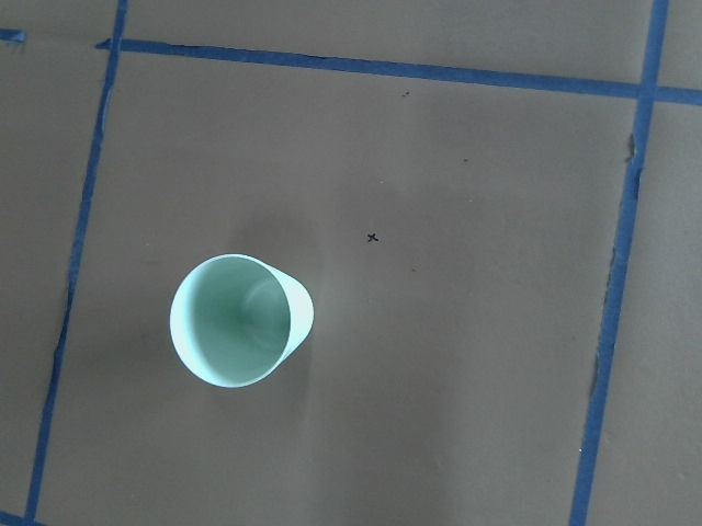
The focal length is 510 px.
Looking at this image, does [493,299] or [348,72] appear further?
[348,72]

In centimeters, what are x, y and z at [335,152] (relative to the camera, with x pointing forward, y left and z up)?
(37.1, 1.3, 7.9)

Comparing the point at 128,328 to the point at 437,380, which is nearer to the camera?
the point at 437,380

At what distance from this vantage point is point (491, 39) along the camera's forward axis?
0.353m

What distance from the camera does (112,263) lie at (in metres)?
0.401

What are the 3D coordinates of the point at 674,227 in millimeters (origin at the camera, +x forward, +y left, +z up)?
(326, -207, 22)

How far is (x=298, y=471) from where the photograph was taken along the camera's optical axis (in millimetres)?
365

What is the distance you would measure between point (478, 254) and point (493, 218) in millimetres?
27

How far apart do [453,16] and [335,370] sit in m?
0.266

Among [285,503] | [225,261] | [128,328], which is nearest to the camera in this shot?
[225,261]

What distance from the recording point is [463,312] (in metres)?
0.348

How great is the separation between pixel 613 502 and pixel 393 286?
0.199 meters

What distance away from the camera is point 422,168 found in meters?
0.358

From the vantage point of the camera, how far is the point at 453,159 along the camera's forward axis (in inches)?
13.95

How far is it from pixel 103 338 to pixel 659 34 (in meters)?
0.456

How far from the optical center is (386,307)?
1.177 ft

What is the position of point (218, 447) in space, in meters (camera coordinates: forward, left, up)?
(0.377, 0.099, -0.139)

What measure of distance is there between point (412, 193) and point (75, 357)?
0.968 feet

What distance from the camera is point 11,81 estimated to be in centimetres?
42.7

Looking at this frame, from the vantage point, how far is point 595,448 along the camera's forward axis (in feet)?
1.080

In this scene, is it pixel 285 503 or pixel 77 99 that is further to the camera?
pixel 77 99

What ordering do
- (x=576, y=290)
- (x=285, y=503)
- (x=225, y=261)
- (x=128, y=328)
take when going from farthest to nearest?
(x=128, y=328), (x=285, y=503), (x=576, y=290), (x=225, y=261)

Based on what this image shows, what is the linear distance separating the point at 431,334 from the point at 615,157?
170 millimetres
